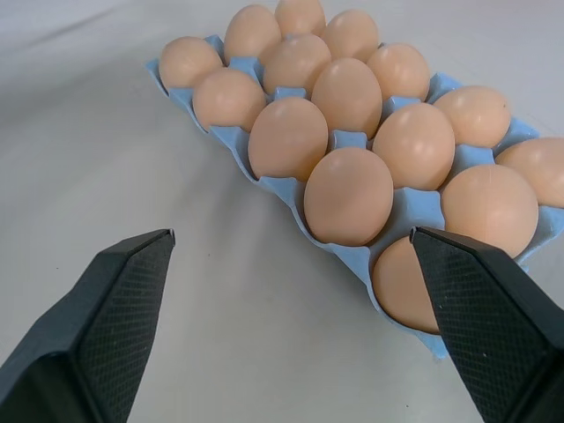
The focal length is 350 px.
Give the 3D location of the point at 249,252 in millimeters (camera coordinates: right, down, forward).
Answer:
(-14, 21, 177)

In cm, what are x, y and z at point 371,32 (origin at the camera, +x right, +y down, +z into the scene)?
(6.2, -11.9, 22.7)

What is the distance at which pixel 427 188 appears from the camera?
167 mm

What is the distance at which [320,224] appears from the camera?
147mm

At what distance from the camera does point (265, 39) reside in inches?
8.90

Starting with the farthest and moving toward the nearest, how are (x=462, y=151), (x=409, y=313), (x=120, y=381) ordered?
1. (x=462, y=151)
2. (x=409, y=313)
3. (x=120, y=381)

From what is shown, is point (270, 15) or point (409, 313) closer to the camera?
point (409, 313)

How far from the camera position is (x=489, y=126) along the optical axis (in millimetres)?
176

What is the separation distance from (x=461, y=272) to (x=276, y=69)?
16.5cm

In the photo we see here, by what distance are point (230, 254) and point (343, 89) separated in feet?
0.338

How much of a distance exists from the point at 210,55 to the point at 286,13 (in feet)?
0.218

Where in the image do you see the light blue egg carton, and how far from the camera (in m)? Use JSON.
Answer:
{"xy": [263, 184], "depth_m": 0.164}

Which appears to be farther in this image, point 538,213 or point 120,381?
point 538,213

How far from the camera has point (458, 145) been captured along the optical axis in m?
0.180

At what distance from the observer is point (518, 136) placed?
192 millimetres

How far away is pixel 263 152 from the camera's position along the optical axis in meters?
0.165

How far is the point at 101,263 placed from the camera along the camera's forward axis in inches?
2.78

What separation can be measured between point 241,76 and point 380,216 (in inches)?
4.36
